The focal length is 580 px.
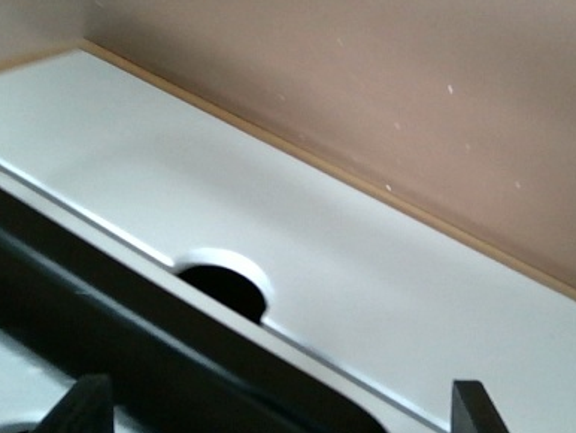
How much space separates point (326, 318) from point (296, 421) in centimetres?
6.5

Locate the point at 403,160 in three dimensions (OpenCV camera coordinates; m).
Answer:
(0.055, -0.027, 0.273)

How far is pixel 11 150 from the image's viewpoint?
0.24m

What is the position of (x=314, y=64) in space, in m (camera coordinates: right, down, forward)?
(0.013, -0.072, 0.271)

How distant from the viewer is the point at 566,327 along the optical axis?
0.23m

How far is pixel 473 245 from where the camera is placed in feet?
0.86

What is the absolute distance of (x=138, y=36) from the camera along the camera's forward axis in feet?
1.03

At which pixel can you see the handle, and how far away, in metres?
(129, 314), 0.166 metres

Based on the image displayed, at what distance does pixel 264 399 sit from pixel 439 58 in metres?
0.16

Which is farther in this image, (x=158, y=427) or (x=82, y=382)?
(x=158, y=427)

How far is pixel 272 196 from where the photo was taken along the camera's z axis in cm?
25.9

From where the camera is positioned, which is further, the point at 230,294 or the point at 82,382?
the point at 230,294

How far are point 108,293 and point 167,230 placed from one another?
6.3 cm

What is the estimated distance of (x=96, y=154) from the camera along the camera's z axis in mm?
255

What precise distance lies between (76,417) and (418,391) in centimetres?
11.2

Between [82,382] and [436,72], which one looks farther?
[436,72]

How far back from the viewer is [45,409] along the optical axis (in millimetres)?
170

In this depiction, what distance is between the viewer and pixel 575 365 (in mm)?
219
